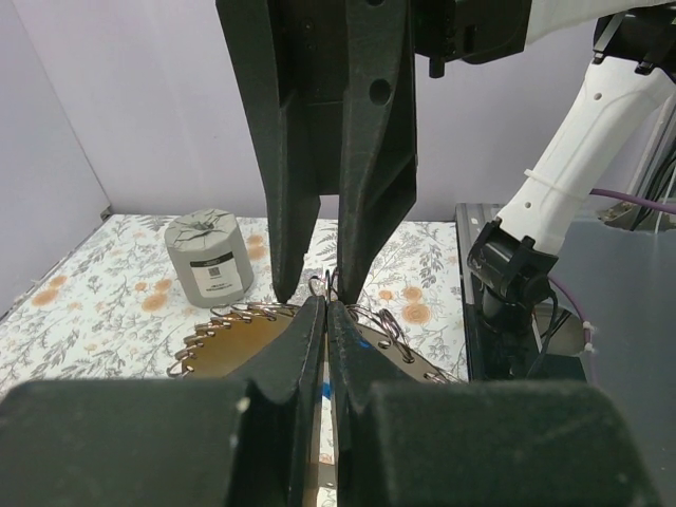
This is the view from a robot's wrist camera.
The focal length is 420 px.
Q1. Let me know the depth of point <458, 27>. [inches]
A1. ~6.0 inches.

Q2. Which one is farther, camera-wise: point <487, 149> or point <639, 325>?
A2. Point <487, 149>.

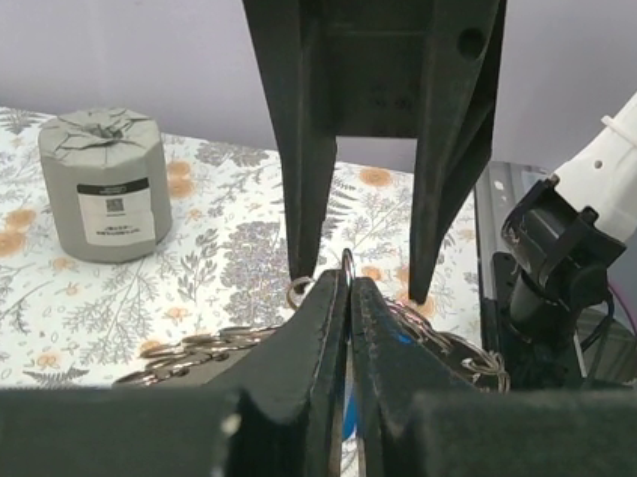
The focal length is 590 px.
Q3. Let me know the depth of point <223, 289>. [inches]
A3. ~22.3 inches.

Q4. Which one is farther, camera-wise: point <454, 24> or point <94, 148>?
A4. Point <94, 148>.

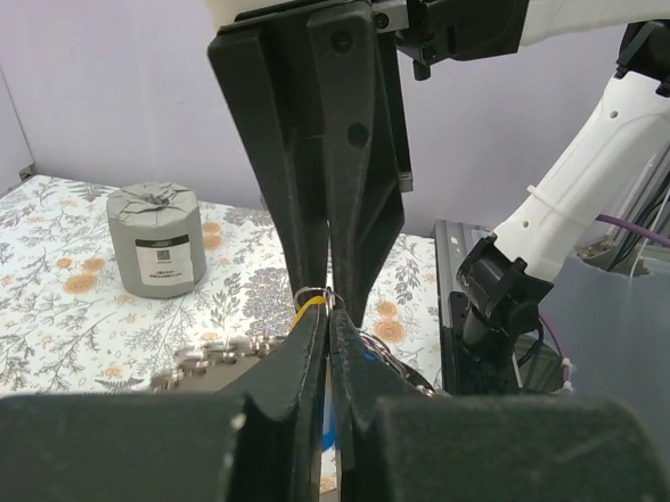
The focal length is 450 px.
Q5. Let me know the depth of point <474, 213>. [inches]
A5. ~30.6 inches.

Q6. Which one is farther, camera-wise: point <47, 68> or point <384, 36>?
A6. Point <47, 68>.

